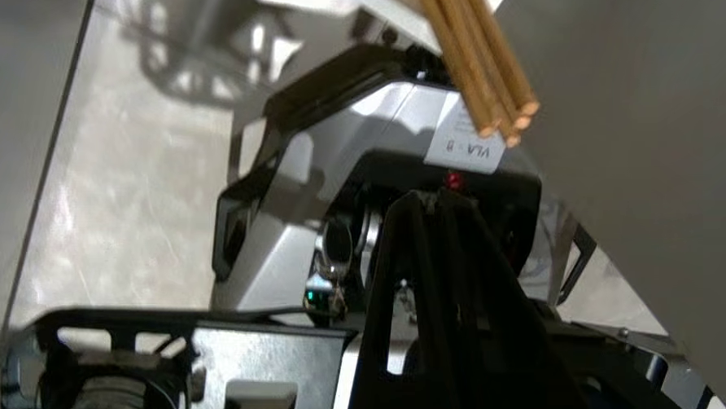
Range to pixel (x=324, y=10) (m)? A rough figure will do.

The depth is 0.79 metres.

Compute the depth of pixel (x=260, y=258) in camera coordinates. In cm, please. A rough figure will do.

Close to 73 centimetres.

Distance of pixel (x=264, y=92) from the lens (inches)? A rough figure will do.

Maybe 33 inches.

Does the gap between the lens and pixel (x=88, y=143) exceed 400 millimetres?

yes

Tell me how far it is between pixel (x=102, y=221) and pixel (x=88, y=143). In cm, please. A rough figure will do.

I get 14 centimetres.

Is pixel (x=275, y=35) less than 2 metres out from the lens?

yes

